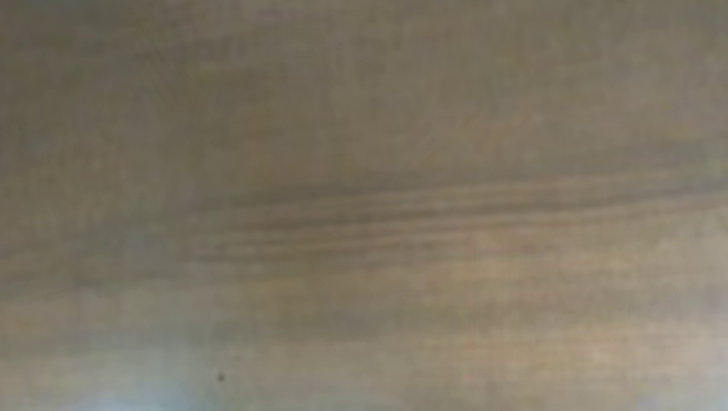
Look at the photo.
Operator: From this vantage point, how far off is pixel (125, 282)? Tell me briefly.
Robot: In this image, the depth of pixel (125, 282) is roughly 0.533 m.
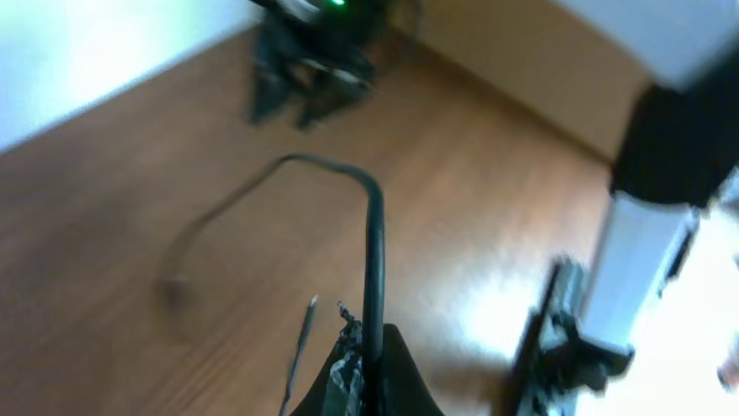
Operator: From this vantage point, how far off is pixel (573, 358)? Tell me briefly.
Robot: In this image, the depth of pixel (573, 358) is roughly 0.472 m.
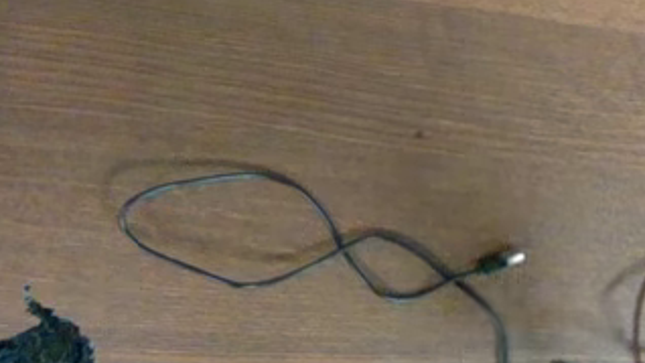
Operator: From this vantage point, how far off is pixel (92, 33)? Tell me briefly.
Robot: In this image, the depth of pixel (92, 33) is roughly 0.431 m.
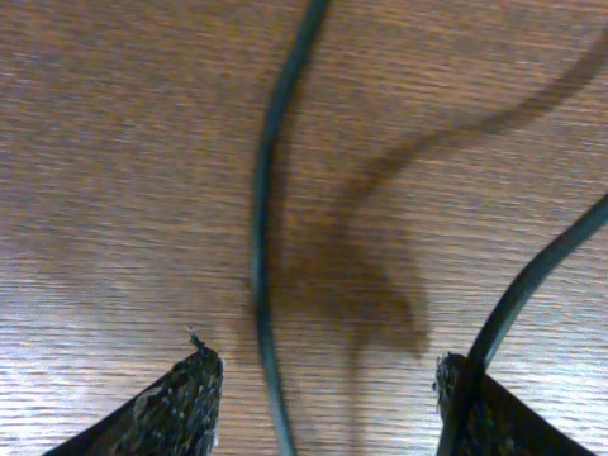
Operator: From this vantage point, how far off is pixel (222, 228)? Tell me briefly.
Robot: In this image, the depth of pixel (222, 228) is roughly 0.103 m.
